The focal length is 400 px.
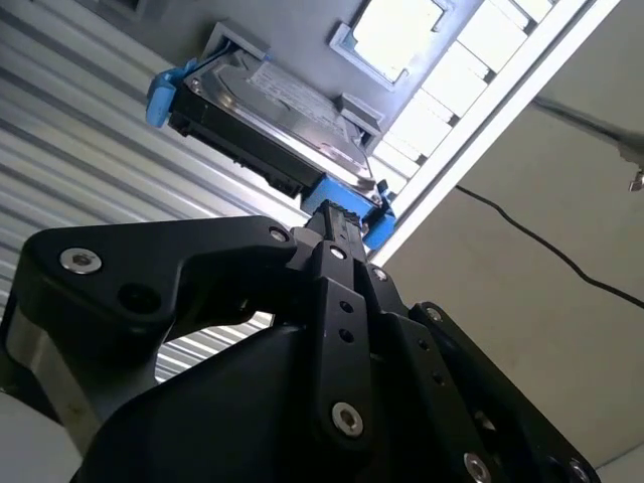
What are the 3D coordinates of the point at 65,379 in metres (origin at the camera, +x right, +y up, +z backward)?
(-0.043, -0.024, -0.066)

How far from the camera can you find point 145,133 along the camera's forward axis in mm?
319

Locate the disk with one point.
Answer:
(272, 111)

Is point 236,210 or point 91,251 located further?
point 236,210

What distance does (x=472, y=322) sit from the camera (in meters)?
1.498

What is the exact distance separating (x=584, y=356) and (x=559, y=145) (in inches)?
38.34

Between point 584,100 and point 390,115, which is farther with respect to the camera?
point 584,100

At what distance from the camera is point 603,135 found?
0.478 m

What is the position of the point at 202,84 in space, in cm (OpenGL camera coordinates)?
(-4.7, 6.3, -16.0)

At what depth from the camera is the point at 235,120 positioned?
0.160 meters

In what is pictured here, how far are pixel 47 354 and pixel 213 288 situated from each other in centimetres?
3.8

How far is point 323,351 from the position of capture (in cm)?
7.6

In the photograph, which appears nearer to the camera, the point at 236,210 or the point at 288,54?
the point at 288,54

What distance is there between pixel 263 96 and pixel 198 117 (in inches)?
1.60

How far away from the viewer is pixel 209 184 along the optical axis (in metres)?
0.344

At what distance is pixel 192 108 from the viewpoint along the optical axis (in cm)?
15.7

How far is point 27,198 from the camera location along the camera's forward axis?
1.144 feet
